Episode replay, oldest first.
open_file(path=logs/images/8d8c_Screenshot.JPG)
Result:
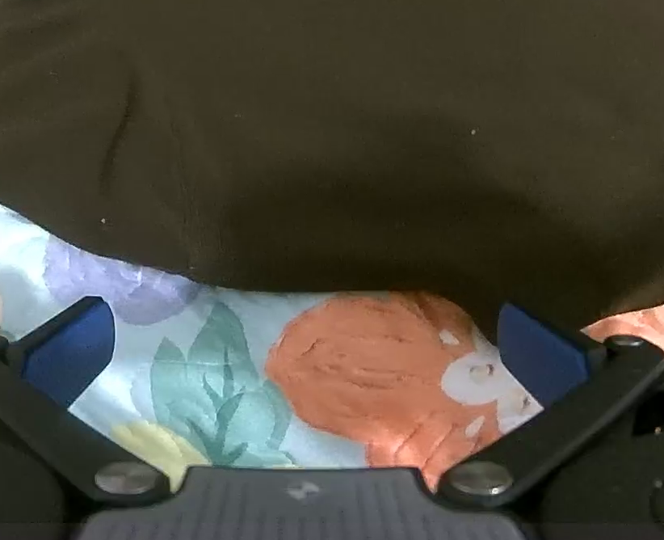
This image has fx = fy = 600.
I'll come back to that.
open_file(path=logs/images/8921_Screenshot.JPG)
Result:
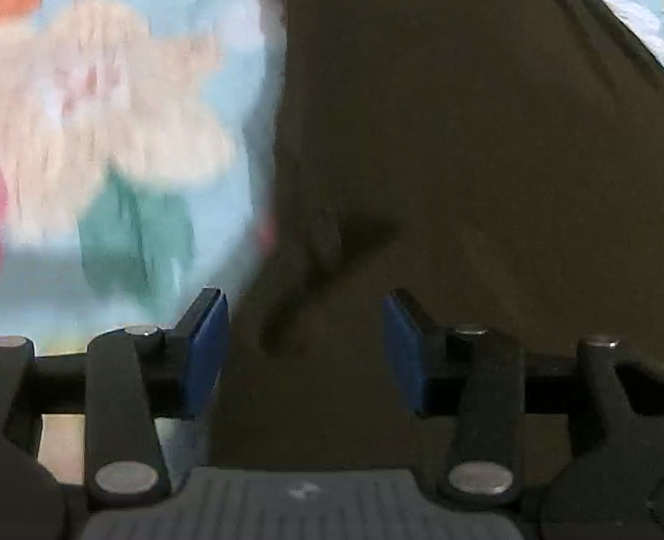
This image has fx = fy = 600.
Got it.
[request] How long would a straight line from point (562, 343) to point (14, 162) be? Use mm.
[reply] approx. 283 mm
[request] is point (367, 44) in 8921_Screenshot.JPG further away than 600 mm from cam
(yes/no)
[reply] no
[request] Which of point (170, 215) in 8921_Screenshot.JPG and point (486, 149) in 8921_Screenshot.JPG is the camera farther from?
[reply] point (486, 149) in 8921_Screenshot.JPG
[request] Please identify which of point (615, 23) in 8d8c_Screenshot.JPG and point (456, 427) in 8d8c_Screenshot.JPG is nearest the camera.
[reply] point (456, 427) in 8d8c_Screenshot.JPG
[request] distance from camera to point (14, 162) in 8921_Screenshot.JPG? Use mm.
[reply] approx. 261 mm
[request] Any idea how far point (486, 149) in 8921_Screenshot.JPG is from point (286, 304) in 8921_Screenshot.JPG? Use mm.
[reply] approx. 154 mm
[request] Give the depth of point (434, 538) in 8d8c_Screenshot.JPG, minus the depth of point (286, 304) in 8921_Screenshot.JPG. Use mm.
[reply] -202 mm
